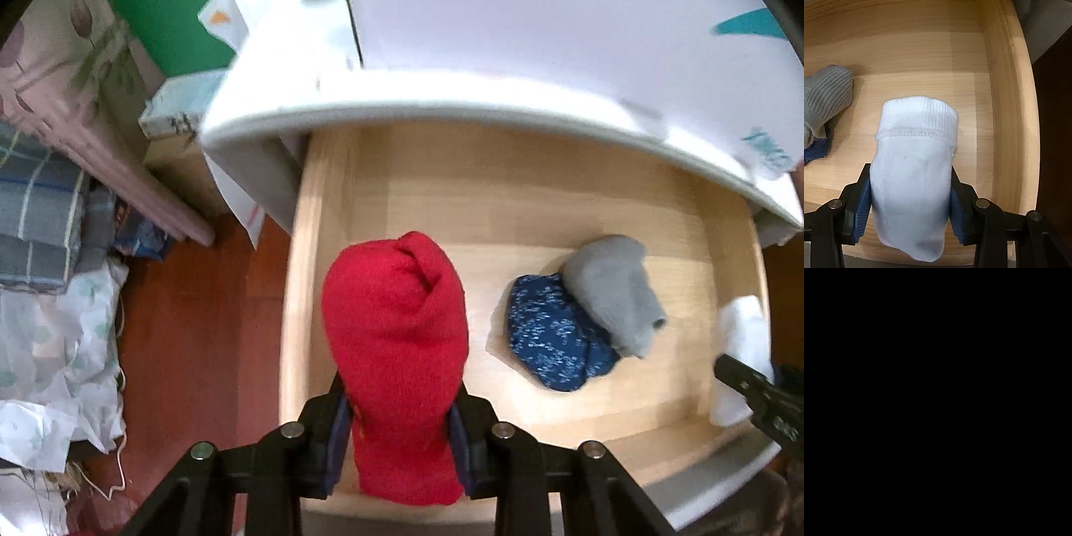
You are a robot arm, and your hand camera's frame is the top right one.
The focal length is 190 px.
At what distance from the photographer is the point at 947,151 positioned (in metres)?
0.10

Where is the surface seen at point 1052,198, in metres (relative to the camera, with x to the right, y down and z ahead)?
(0.146, 0.080, 0.188)

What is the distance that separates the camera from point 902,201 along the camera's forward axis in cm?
9.0

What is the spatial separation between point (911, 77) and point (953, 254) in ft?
0.59

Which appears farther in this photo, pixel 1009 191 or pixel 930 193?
pixel 1009 191

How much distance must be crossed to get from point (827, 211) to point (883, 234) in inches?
1.64

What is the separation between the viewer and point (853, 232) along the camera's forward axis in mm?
61

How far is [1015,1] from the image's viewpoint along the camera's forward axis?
13.7 centimetres

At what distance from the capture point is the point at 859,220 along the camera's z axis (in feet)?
0.23

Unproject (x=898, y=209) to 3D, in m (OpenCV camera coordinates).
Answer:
(-0.020, 0.040, 0.091)

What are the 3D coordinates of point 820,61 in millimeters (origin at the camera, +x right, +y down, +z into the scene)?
(-155, -97, 195)

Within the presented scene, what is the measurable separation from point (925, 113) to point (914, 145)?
1.9 cm

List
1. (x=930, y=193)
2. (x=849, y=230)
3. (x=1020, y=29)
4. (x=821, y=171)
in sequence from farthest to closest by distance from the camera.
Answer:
(x=821, y=171)
(x=1020, y=29)
(x=930, y=193)
(x=849, y=230)

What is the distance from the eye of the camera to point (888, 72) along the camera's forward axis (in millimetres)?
198

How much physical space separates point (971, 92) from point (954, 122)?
10.4 centimetres

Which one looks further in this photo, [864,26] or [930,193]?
[864,26]

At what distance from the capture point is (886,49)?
0.654 ft

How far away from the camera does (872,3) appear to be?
0.655ft

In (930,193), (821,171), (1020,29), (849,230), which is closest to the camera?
(849,230)

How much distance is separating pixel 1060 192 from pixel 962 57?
199 mm

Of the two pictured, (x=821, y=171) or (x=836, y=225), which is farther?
(x=821, y=171)

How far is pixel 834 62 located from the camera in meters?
0.20

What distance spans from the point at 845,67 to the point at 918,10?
122mm
